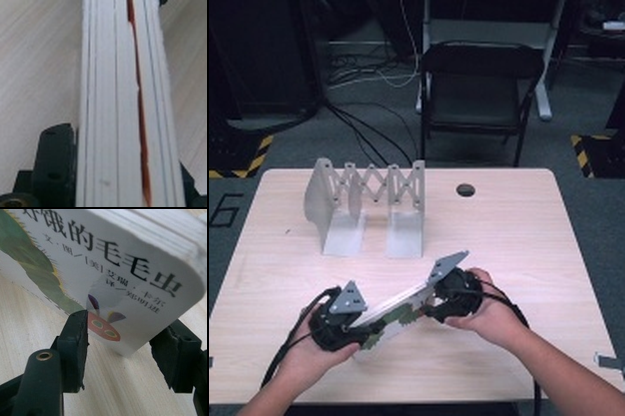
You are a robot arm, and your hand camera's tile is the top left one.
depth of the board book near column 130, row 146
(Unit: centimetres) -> 8.2
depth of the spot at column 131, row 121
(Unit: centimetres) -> 8.6
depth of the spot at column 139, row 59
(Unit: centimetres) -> 10.0
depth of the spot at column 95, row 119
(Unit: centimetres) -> 8.5
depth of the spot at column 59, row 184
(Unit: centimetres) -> 8.2
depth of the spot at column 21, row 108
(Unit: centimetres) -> 20.3
